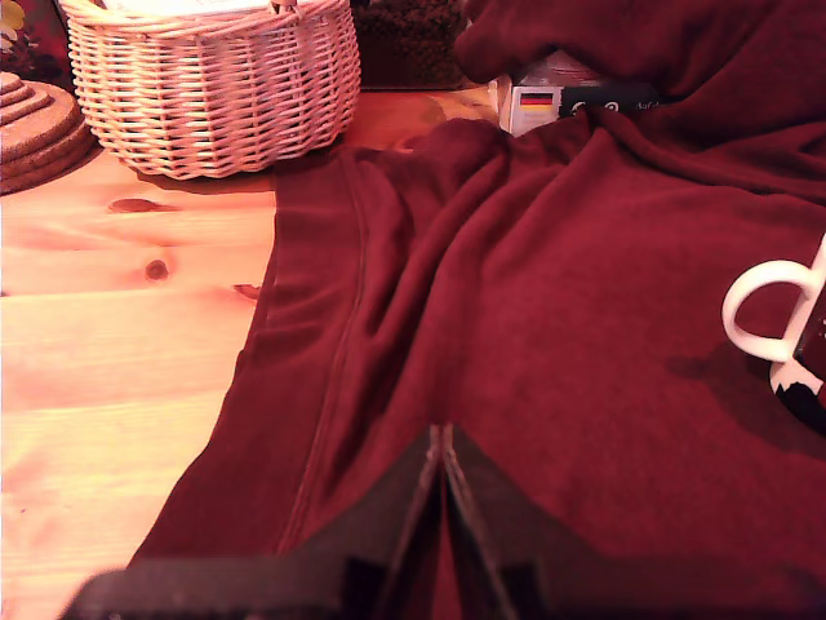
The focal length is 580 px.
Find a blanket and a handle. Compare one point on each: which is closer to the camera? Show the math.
Blanket: pixel (520, 291), depth ≈ 32.6 cm
Handle: pixel (776, 349), depth ≈ 27.5 cm
Depths: 27.5 < 32.6
Closer to the camera: handle
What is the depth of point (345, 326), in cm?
30.5
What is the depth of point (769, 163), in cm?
43.0
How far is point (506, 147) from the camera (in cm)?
43.7
